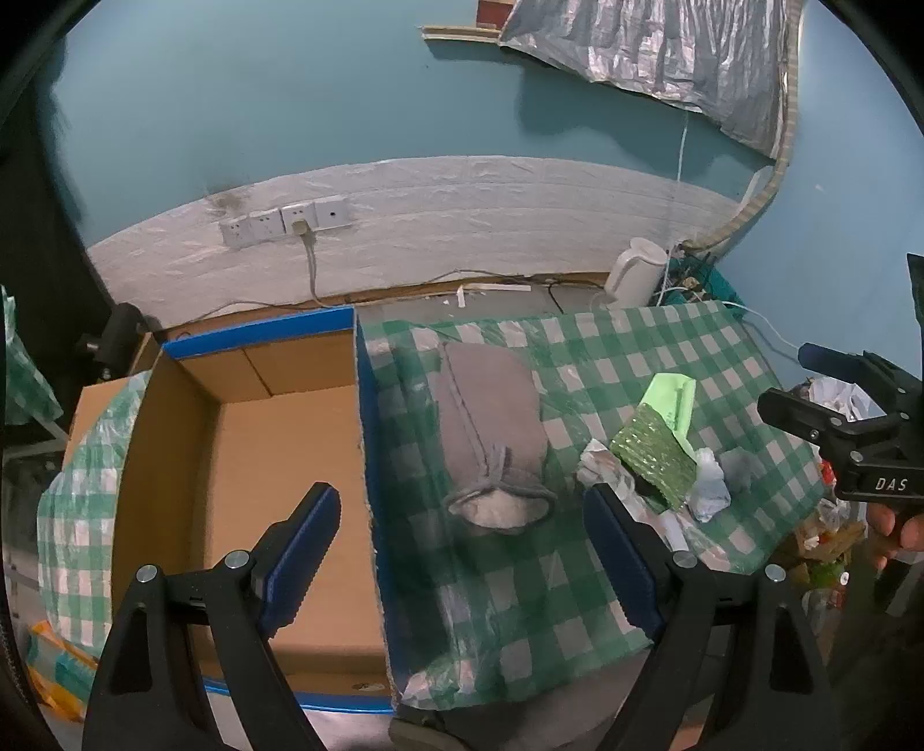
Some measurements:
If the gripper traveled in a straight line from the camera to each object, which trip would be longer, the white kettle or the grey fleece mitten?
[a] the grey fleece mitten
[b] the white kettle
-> [b] the white kettle
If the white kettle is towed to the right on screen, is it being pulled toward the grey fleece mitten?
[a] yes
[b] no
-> [b] no
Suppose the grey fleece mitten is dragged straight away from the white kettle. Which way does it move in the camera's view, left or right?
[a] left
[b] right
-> [a] left
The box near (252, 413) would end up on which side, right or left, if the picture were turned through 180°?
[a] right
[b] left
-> [a] right
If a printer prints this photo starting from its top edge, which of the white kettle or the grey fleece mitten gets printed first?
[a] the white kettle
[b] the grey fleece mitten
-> [a] the white kettle
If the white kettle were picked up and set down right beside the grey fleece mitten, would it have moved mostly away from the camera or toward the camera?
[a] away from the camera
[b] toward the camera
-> [b] toward the camera
